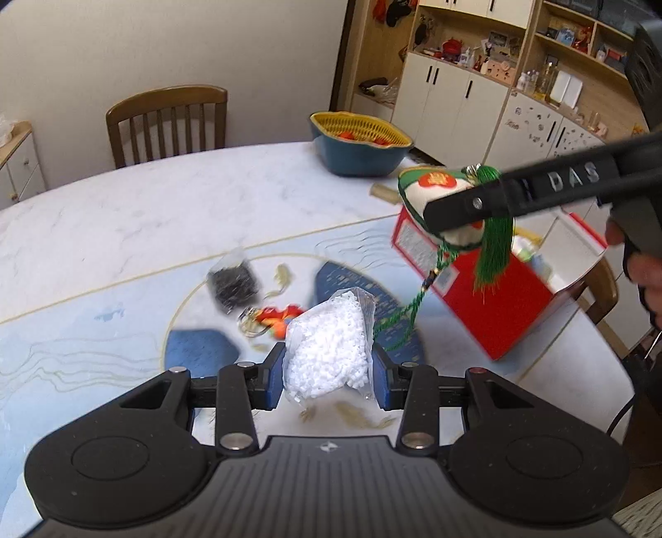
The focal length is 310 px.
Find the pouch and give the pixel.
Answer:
(439,195)

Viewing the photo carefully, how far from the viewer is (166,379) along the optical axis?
0.282ft

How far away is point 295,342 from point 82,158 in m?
1.260

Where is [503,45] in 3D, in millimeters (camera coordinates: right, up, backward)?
(1372, 1801, -1621)

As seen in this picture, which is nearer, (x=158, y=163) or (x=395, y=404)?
(x=395, y=404)

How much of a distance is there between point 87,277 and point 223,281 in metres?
0.186

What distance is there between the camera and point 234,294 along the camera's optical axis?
0.278 metres

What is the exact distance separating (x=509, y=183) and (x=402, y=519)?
11.8cm

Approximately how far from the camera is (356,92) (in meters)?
2.781

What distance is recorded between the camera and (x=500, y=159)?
70.25 inches

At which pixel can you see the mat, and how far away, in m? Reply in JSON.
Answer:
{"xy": [83, 331], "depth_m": 0.240}

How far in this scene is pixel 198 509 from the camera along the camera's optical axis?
39 mm

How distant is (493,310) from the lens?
28.4cm

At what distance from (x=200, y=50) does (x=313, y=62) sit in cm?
49.9

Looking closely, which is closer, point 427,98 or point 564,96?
point 564,96

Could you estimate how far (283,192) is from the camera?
1.526ft

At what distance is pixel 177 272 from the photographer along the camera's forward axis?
31.9 centimetres

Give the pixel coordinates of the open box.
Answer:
(497, 290)

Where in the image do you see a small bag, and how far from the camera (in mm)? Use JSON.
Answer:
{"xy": [235, 282], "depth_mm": 279}

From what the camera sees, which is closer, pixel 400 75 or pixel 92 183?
pixel 92 183

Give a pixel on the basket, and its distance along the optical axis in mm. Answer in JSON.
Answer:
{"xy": [360, 145], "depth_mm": 458}

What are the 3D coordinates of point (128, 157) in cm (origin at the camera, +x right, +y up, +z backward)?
(-74.1, 44.0, -91.7)

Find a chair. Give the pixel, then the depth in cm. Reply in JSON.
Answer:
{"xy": [165, 101], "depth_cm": 86.3}
